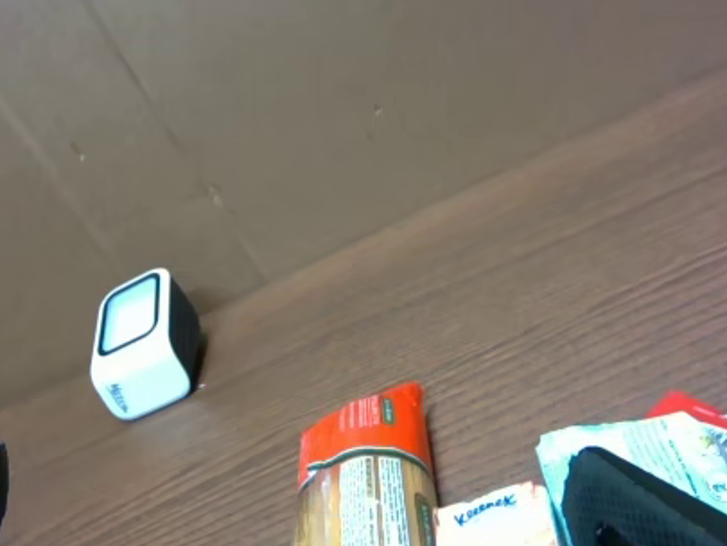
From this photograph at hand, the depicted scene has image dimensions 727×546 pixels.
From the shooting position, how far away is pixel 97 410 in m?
0.585

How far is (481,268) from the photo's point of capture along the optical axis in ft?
1.570

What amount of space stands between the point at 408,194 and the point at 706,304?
1.038 feet

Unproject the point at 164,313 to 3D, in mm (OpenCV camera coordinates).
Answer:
(-184, 37, 520)

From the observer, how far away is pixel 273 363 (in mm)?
504

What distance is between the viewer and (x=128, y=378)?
1.640ft

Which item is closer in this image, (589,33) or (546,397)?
(546,397)

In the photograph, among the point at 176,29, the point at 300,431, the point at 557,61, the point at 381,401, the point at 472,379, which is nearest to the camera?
the point at 381,401

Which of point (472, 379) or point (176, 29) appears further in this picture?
point (176, 29)

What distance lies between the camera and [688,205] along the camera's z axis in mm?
428

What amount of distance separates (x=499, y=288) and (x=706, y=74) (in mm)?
313

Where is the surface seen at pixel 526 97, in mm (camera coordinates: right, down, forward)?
(153, -167, 572)

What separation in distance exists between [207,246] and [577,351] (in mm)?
408

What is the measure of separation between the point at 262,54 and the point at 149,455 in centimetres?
37.6

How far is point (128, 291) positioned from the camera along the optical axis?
0.565 m

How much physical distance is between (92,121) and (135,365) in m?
0.257

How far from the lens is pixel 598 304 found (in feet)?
1.264

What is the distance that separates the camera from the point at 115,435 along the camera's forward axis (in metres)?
0.523

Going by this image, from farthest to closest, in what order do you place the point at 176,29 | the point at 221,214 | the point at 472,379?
the point at 221,214 → the point at 176,29 → the point at 472,379

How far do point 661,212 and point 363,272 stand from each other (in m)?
0.252

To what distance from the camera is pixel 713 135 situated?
487 mm

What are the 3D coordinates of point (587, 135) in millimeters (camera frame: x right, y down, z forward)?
(214, -133, 589)

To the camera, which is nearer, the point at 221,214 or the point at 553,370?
the point at 553,370
